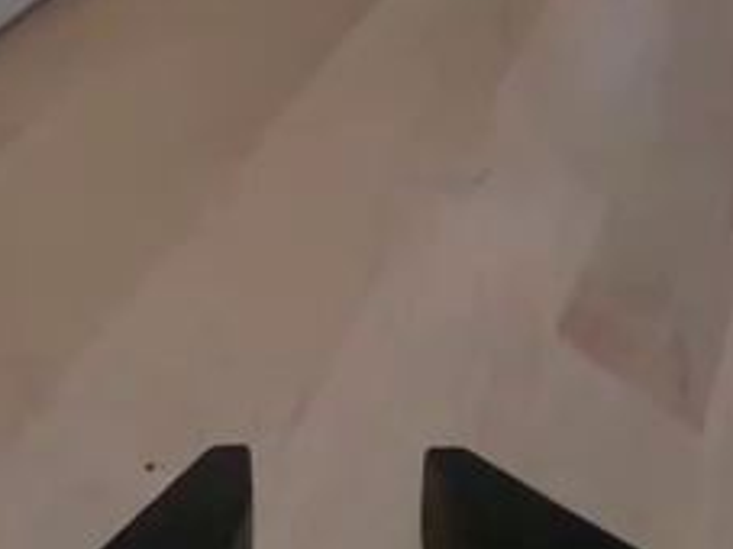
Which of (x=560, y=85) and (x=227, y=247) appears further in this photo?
(x=560, y=85)

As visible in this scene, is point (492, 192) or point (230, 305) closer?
point (230, 305)

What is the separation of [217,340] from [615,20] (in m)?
0.20

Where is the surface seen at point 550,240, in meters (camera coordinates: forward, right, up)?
(0.280, 0.047, 0.008)

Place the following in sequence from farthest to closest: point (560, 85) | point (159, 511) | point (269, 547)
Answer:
point (560, 85) > point (269, 547) > point (159, 511)

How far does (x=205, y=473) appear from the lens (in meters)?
0.10

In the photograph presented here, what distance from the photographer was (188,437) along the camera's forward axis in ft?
0.66

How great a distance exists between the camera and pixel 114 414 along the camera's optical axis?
0.649 ft

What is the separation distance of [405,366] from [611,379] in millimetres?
56

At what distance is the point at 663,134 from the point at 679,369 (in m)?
0.09

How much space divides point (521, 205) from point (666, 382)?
5.8cm

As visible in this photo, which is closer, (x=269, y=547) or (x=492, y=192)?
(x=269, y=547)

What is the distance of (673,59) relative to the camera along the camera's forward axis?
35.7 cm

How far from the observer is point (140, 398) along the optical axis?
20.2 cm

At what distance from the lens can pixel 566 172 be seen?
11.80 inches

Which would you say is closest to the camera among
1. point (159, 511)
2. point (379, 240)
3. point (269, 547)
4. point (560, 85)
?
point (159, 511)

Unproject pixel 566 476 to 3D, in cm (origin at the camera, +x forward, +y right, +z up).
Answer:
(23.6, 4.3, -4.5)

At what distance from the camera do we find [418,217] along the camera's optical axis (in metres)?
0.27

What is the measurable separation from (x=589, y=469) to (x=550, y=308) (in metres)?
0.04

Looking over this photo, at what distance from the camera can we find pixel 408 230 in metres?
0.26

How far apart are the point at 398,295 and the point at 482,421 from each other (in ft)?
0.12

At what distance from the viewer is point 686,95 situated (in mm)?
348

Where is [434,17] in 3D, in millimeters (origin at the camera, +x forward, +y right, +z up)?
(317, 19, 76)
